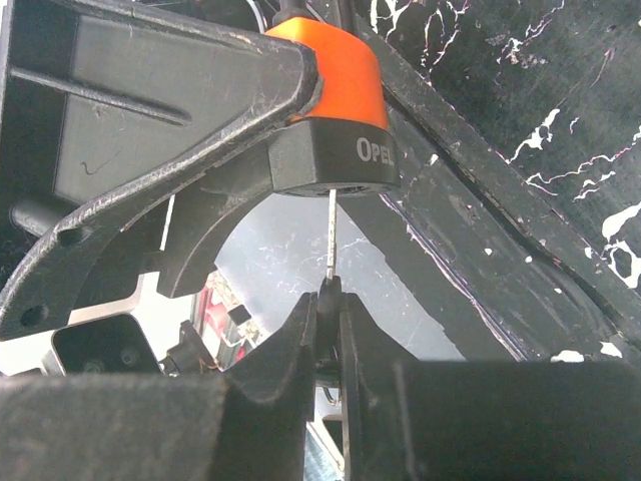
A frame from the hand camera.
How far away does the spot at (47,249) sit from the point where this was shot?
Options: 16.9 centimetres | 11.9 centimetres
11.9 centimetres
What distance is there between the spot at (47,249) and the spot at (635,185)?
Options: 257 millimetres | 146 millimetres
257 millimetres
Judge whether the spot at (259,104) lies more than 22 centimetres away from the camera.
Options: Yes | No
No
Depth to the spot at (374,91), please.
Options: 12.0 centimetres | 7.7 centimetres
12.0 centimetres
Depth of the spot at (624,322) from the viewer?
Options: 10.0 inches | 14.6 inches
10.0 inches
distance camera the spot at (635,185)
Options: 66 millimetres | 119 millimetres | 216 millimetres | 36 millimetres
216 millimetres
